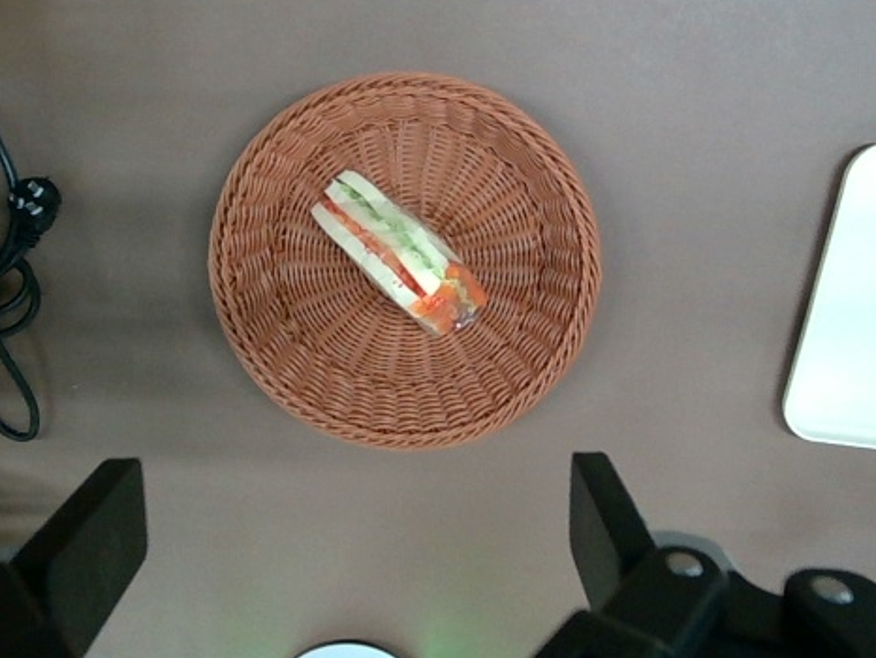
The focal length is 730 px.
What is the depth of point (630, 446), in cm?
64.7
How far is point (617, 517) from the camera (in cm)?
12.0
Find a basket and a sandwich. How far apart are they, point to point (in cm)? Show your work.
Basket: at (284, 346), depth ≈ 58.4 cm
Sandwich: at (395, 258), depth ≈ 49.4 cm
Gap in the image plane ≈ 12.2 cm
Depth gap = 58.4 - 49.4 = 9.0 cm
Straight-line distance = √(gap in the image plane² + depth gap²) = √(12.2² + 9.0²) = 15.2 cm
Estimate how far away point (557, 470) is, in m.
0.65
